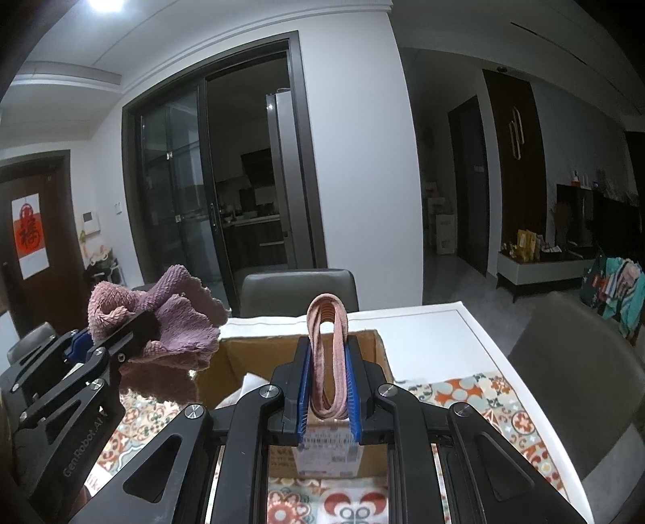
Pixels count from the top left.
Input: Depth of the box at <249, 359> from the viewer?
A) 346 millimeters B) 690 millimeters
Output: A
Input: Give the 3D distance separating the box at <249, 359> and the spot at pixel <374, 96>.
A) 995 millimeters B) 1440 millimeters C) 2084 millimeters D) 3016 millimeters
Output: B
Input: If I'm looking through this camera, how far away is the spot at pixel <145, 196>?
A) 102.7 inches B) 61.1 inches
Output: B
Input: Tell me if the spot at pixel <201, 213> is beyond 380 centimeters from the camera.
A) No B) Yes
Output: A
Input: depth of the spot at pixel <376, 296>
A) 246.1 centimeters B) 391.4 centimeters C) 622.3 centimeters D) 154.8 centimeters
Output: D
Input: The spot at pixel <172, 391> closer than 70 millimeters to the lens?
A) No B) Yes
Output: A
